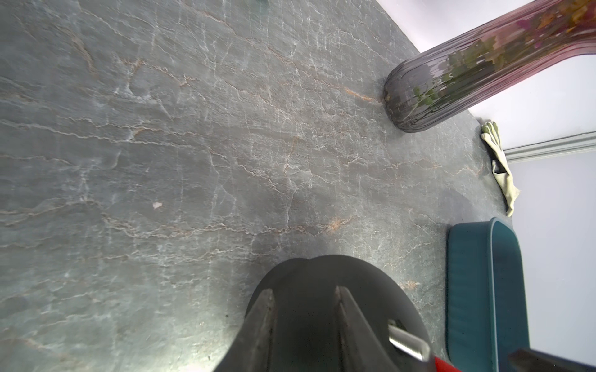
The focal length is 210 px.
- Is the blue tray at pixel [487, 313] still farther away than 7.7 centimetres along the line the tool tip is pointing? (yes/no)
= Yes
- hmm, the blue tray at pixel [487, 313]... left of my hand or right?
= right
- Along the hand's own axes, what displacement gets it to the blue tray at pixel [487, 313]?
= 26.2 centimetres right, then 19.7 centimetres down, then 12.2 centimetres forward
